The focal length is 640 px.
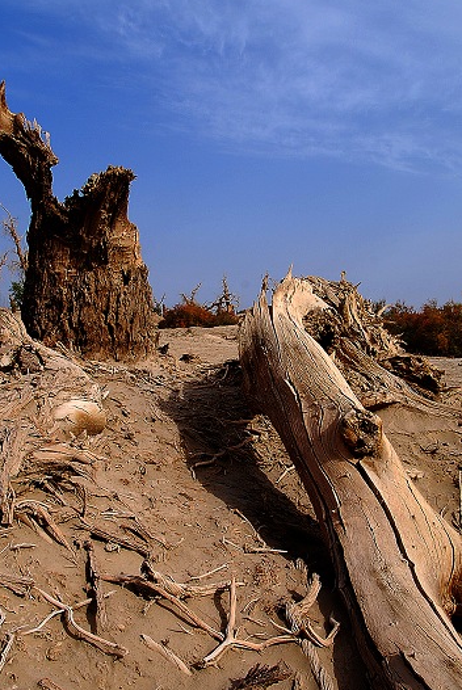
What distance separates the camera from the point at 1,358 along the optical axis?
4.62 metres

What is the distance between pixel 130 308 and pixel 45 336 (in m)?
0.83

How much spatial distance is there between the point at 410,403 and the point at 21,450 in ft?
10.3

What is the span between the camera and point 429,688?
2.32 metres

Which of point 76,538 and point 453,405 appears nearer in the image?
point 76,538

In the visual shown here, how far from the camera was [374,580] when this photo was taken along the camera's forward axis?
9.45ft

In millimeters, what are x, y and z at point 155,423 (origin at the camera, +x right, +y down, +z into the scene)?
(-550, 571, 4654)

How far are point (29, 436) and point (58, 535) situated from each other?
2.29ft

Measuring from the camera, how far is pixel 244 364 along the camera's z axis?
494cm

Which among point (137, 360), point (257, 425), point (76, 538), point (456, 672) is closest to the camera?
point (456, 672)

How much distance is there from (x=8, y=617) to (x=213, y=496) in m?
1.53

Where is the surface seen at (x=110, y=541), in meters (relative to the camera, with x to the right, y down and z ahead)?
(-0.60, 0.98, 3.18)

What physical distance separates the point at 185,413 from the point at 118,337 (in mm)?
1410

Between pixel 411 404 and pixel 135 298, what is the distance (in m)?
2.72

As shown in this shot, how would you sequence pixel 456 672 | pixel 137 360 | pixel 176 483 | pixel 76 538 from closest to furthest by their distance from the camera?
pixel 456 672 → pixel 76 538 → pixel 176 483 → pixel 137 360

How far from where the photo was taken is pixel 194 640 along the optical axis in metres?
2.72

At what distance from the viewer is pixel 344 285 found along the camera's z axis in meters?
6.74

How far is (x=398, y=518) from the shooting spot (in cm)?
313

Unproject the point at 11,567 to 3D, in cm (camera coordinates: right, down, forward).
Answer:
(-100, 101, 290)

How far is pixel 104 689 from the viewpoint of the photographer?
2430mm

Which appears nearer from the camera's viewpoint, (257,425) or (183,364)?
(257,425)

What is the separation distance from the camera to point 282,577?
319cm
